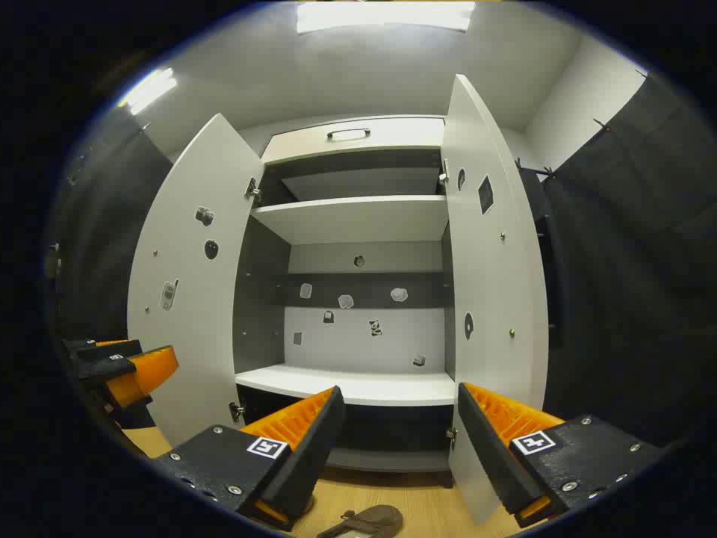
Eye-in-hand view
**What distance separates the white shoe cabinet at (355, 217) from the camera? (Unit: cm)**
58.3

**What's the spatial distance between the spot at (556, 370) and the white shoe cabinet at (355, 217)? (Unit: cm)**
88.2

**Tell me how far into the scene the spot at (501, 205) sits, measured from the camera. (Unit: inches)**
7.0

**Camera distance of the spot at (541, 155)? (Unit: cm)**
115.7

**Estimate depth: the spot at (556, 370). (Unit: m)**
0.539

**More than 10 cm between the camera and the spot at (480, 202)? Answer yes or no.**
Yes

